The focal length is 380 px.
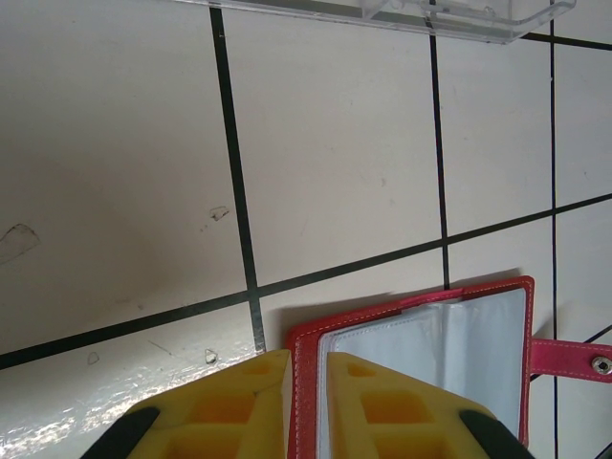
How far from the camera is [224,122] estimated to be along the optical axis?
0.124 metres

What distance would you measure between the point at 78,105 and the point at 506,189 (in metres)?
0.199

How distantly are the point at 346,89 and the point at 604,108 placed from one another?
8.48 inches

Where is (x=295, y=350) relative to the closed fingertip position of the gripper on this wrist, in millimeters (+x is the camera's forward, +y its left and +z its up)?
(43, 4, -9)

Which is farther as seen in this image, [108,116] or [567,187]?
[567,187]

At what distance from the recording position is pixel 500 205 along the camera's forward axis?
20.2cm

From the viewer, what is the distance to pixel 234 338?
13.1 centimetres

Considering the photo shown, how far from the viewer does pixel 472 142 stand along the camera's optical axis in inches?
7.35

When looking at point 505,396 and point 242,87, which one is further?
point 505,396

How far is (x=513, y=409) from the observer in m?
0.208

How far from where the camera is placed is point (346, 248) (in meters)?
0.153

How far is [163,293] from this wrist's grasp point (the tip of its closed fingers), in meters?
0.054

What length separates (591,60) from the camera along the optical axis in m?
0.239

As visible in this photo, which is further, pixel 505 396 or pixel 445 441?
pixel 505 396

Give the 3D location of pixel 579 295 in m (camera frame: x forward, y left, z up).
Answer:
(0.255, -0.187, -0.043)

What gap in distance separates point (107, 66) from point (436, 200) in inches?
5.55

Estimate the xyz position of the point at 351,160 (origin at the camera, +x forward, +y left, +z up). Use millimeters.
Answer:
(150, -19, 28)

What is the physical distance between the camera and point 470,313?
0.601 feet

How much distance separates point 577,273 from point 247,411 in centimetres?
26.5

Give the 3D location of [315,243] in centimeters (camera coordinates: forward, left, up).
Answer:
(14.5, -0.4, -0.4)

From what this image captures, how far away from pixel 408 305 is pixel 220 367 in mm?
86

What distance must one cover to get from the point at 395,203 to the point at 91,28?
12.3cm

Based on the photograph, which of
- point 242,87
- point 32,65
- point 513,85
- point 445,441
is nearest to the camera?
point 445,441

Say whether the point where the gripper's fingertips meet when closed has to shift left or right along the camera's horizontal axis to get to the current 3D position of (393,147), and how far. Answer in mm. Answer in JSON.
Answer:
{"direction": "right", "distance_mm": 37}

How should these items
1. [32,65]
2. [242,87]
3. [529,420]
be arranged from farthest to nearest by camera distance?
[529,420]
[242,87]
[32,65]

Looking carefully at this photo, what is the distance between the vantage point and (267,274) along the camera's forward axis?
0.445 feet

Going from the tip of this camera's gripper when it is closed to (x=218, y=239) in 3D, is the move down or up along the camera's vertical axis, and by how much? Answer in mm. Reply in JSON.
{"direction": "up", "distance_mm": 32}
